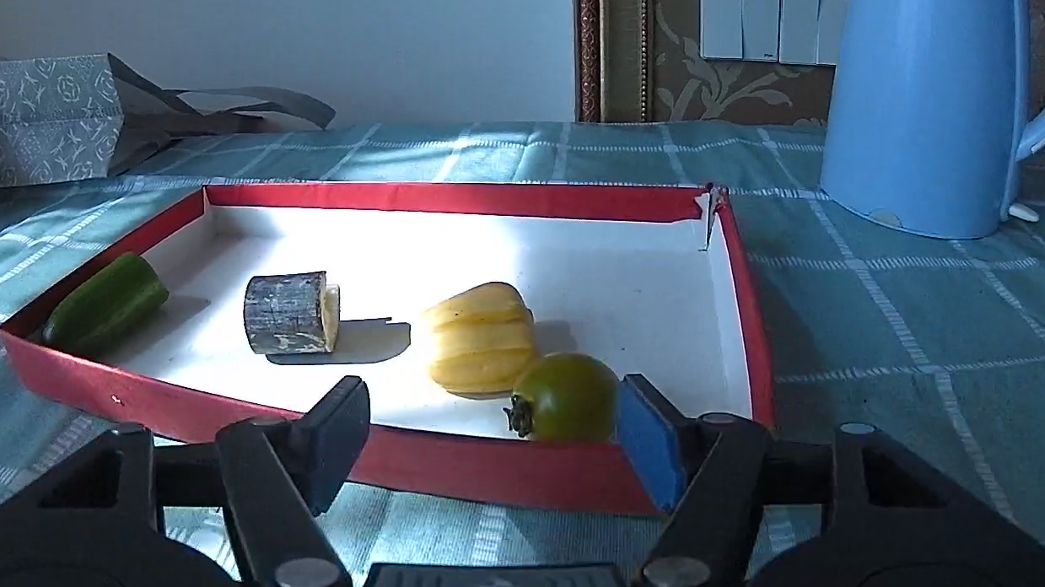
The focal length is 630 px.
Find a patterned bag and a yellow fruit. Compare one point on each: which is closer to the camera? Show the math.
Patterned bag: at (56, 119), depth ≈ 50.2 cm
Yellow fruit: at (478, 332), depth ≈ 23.6 cm
Depths: 23.6 < 50.2
Answer: yellow fruit
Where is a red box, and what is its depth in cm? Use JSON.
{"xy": [689, 298], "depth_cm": 28.6}
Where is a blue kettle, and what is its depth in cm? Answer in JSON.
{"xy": [932, 131], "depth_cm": 32.4}
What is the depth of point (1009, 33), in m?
0.286
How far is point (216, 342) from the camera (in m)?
0.270
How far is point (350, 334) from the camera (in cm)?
27.4
